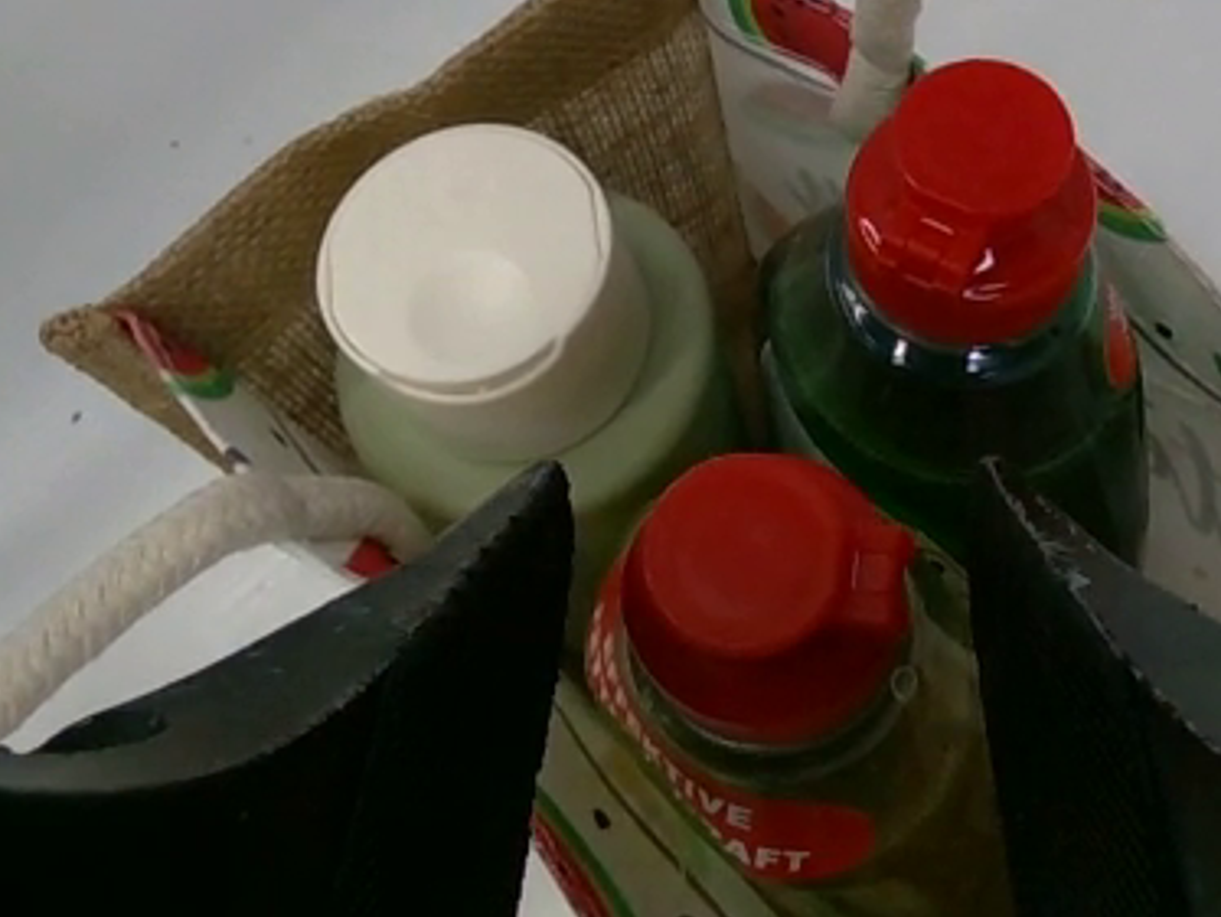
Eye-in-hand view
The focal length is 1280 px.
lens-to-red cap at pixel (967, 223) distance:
0.141 m
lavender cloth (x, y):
Not visible
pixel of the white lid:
(478, 288)
